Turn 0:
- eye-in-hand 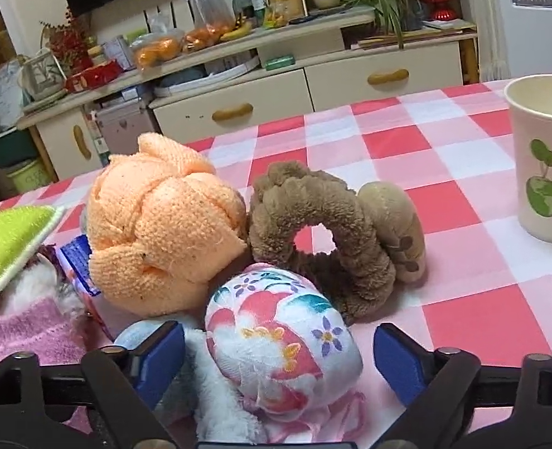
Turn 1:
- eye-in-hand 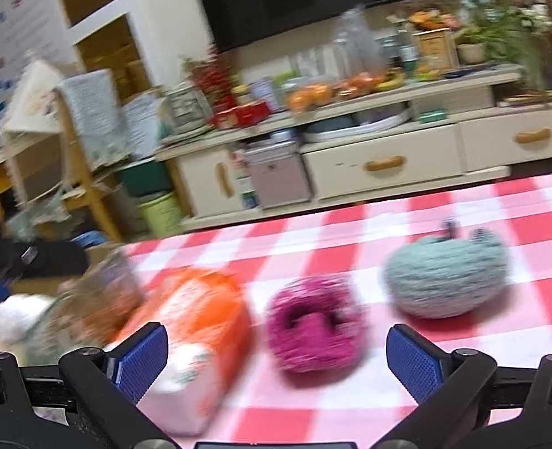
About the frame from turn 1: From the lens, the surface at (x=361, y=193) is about 1.5 m away.
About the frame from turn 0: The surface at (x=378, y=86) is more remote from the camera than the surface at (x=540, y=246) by 1.1 m.
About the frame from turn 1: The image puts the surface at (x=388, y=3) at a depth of 1.4 m.
